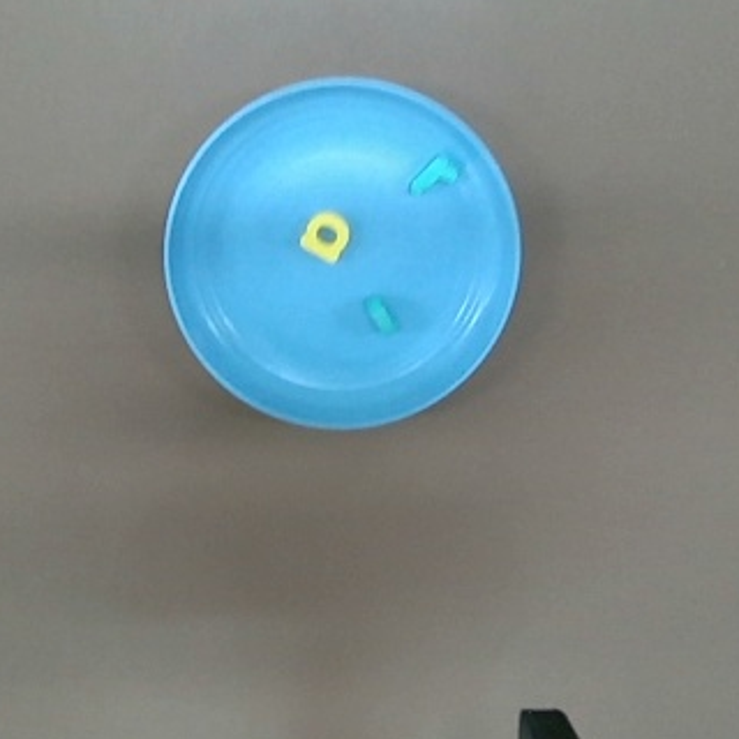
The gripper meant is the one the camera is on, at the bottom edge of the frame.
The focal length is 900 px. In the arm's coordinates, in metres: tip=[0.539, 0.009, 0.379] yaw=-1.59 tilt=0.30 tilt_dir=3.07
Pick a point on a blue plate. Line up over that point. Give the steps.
Blue plate: pixel (345, 252)
Where the gripper would land: (304, 249)
Gap right in the image ≈ 0.024 m
Gap up in the image ≈ -0.003 m
Image right, in the arm's axes = (cos(yaw), sin(yaw)) = (cos(-1.59), sin(-1.59)) = (-0.019, -1.000)
Image up, in the arm's axes = (-sin(yaw), cos(yaw)) = (1.000, -0.019)
Move = gap right · image right + gap up · image up = 0.024 · (-0.019, -1.000) + (-0.003) · (1.000, -0.019) = (-0.003, -0.024) m
Target = tip + move = (0.539, 0.009) + (-0.003, -0.024) = (0.536, -0.015) m
Length of the move = √((-0.003)² + (-0.024)²) = 0.024 m
Already lined up (within 0.02 m)? 0.024 ≥ 0.02, so no
